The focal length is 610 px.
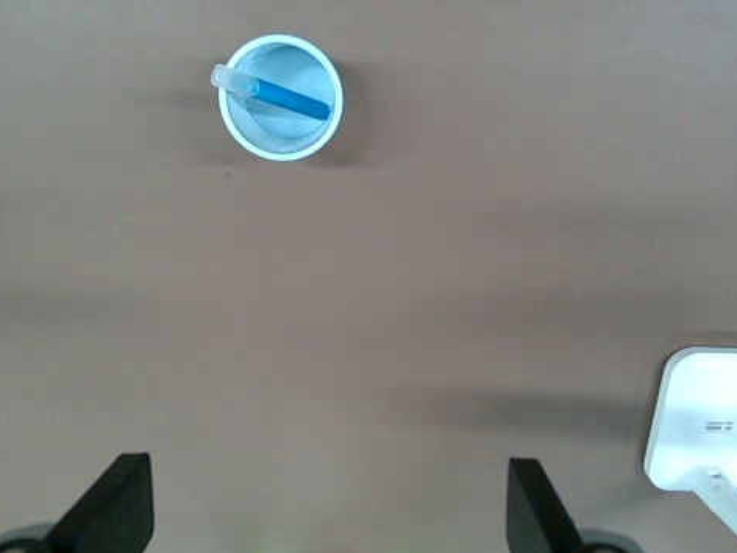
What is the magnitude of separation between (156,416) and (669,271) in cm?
53.7

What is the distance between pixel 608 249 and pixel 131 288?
46.1 cm

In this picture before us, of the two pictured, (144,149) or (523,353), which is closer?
(144,149)

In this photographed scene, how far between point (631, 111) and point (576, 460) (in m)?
0.370

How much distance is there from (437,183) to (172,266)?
263 mm

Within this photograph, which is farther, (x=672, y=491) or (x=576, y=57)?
(x=672, y=491)

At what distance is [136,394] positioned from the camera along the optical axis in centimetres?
62.0

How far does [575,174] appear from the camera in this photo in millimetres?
557

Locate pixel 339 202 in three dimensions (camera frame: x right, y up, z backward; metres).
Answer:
(-0.027, 0.069, -0.560)

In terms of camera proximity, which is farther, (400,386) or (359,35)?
(400,386)

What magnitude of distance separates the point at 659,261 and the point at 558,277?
0.102 m

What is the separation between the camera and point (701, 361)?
600 mm

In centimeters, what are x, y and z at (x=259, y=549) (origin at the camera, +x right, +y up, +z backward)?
(-12.1, -30.5, -68.8)

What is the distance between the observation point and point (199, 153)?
0.542 meters

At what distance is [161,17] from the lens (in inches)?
19.80

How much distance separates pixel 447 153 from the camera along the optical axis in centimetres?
54.8

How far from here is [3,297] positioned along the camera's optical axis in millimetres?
582

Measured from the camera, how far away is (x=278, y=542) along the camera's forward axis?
0.686 meters

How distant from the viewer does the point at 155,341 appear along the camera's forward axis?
1.974ft

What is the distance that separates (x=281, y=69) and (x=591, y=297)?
0.367 m

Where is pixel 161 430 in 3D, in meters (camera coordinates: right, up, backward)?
(-0.215, -0.159, -0.635)

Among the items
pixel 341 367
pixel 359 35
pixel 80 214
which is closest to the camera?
pixel 359 35

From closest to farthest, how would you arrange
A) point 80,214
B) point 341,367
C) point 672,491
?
point 80,214 → point 341,367 → point 672,491
